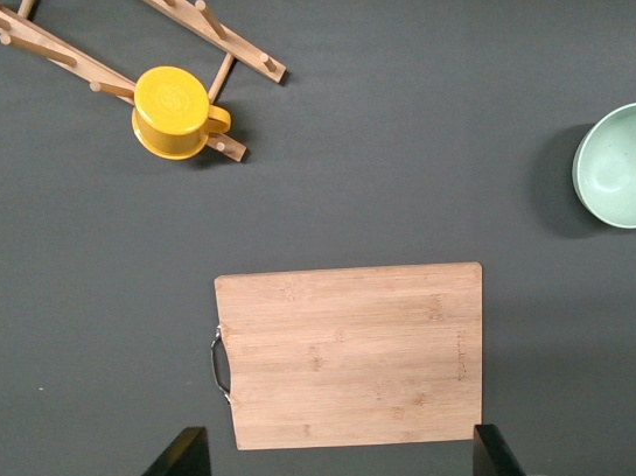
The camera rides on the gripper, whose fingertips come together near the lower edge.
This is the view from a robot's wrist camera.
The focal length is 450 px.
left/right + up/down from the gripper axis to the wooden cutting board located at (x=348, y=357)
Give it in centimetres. The alignment correction needed for the wooden cutting board located at (x=348, y=357) in the gripper's frame is 2.0 cm left and 6.9 cm down.
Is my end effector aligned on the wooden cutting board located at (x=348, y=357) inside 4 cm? No.
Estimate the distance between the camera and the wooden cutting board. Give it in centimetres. In this image, the depth of the wooden cutting board is roughly 58.1 cm.
